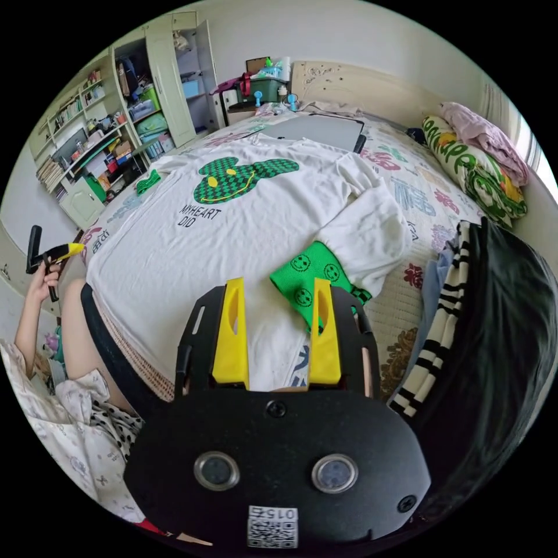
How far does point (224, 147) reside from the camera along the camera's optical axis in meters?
0.67

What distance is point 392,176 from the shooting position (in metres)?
0.52

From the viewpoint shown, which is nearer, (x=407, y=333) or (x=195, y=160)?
(x=407, y=333)

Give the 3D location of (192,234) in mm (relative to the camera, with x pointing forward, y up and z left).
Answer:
(388, 131, 222)

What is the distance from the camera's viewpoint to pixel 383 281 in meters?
0.32

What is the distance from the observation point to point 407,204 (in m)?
0.43

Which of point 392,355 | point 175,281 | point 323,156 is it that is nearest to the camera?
point 392,355

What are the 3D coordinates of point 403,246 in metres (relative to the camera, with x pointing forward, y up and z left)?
(0.354, 0.100, -0.332)

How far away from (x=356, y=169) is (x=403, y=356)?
64.5 cm

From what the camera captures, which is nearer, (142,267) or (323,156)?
(142,267)

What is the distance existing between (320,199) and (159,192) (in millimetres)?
651

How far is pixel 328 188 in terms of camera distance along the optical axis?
17.02 inches

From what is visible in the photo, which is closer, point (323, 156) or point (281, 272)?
point (281, 272)

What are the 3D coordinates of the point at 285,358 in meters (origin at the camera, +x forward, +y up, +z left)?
(0.261, -0.124, -0.013)

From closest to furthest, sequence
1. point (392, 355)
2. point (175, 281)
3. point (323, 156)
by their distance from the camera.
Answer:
1. point (392, 355)
2. point (175, 281)
3. point (323, 156)

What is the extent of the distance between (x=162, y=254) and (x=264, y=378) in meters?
0.39

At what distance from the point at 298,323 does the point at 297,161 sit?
59.2cm

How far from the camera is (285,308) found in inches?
11.40

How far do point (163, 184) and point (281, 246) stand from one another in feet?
2.24

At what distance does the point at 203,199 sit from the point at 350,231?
45.0 cm

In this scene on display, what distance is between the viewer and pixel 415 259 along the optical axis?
0.34 m

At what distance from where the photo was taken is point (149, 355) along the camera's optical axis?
266mm

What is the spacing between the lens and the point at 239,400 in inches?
1.89
